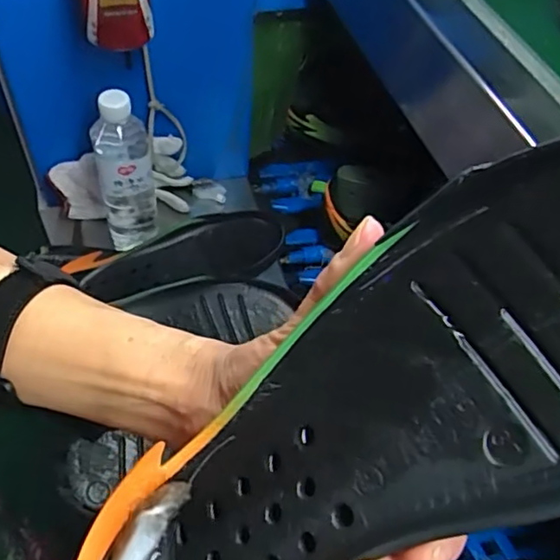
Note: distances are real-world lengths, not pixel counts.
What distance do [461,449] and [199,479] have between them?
0.364ft

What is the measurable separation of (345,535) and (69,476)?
382mm

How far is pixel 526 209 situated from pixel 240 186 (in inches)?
27.39

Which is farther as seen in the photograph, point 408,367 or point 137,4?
point 137,4

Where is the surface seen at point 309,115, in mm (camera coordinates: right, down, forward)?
(44, -246, 895)

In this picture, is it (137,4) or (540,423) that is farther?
(137,4)

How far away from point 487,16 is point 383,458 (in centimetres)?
35.0

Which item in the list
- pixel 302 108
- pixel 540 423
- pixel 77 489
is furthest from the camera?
pixel 302 108

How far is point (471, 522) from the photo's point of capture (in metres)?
0.173

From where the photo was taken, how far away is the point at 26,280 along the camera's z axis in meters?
0.305

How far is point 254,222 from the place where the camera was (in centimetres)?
67.7

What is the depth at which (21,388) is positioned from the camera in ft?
0.974

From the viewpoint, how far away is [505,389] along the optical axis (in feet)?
0.612

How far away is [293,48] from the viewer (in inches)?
29.73

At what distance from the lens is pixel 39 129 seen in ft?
2.334

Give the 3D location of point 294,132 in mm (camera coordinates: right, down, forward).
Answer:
(22, -226, 917)

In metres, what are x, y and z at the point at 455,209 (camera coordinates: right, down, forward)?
(0.057, -0.023, 0.197)

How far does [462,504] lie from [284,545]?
0.070 metres

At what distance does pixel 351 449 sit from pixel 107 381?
0.426ft

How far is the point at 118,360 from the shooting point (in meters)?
0.282

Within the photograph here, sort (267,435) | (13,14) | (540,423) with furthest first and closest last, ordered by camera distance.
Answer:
1. (13,14)
2. (267,435)
3. (540,423)

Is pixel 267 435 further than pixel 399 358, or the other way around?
pixel 267 435

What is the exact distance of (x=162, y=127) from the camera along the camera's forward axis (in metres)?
0.742
